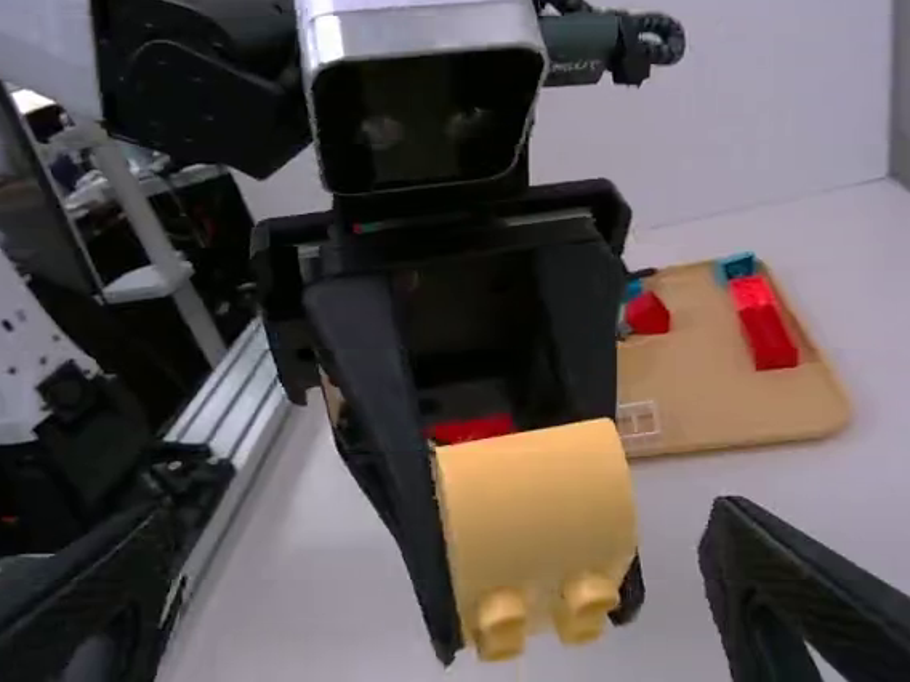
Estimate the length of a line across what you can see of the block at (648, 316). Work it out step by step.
Actual size: about 4.0 cm
Edge pixels: (648, 292), (648, 333)
Size in pixels = 333 - 292 = 41 px
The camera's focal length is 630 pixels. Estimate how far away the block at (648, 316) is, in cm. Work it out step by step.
Distance = focal length * actual size / size in pixels = 630 * 4.0 / 41 = 61.5 cm
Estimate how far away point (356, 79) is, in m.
0.103
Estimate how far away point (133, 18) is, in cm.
20.8
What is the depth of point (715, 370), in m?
0.530
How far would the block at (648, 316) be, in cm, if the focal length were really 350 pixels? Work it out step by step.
Distance = focal length * actual size / size in pixels = 350 * 4.0 / 41 = 34.1 cm
